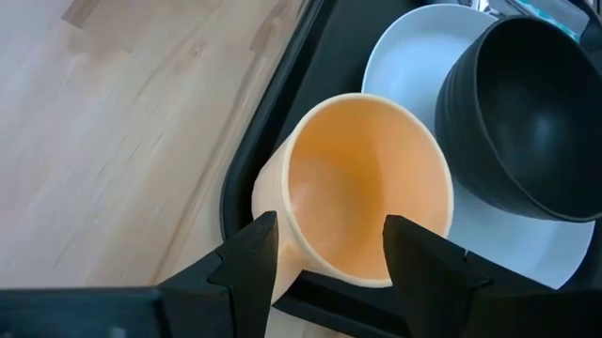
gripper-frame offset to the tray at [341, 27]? right by 0.9in / up by 3.3in / forward by 7.7in
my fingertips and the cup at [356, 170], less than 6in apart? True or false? true
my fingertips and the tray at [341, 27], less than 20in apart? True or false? true
